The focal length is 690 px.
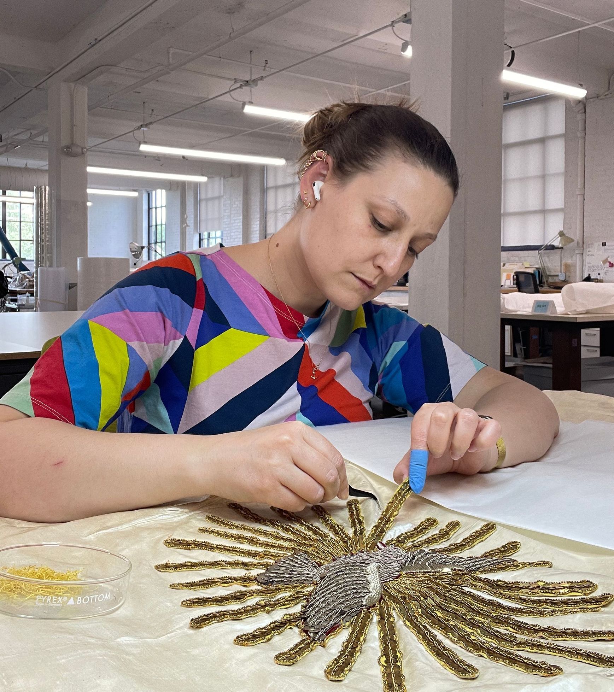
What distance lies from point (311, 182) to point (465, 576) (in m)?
0.68

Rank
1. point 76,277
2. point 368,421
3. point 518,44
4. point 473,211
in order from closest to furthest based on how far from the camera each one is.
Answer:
point 368,421
point 473,211
point 76,277
point 518,44

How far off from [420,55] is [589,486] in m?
1.85

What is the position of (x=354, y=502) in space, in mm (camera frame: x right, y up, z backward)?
(54, -179, -781)

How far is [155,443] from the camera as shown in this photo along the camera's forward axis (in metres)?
0.76

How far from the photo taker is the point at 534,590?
0.57 m

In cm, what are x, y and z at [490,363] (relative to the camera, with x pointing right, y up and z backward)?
(65, -6, -242)

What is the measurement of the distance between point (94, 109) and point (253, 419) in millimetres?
10547

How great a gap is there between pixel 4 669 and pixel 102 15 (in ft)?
22.0

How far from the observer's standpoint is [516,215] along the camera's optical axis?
10047mm

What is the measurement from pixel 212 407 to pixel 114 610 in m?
0.57

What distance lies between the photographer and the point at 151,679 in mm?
413

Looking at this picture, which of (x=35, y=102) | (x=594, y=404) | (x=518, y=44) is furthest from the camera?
(x=35, y=102)

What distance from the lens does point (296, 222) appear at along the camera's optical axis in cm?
116

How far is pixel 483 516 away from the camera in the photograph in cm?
75

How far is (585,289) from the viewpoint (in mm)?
4570

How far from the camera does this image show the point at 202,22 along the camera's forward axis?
275 inches

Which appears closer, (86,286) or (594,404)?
(594,404)

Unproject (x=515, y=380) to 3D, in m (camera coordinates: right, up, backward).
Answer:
(0.37, -0.06, -1.21)

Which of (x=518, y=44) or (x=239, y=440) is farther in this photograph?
(x=518, y=44)

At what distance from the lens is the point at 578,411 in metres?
1.41

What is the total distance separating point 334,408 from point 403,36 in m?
7.00

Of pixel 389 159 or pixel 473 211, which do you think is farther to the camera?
pixel 473 211
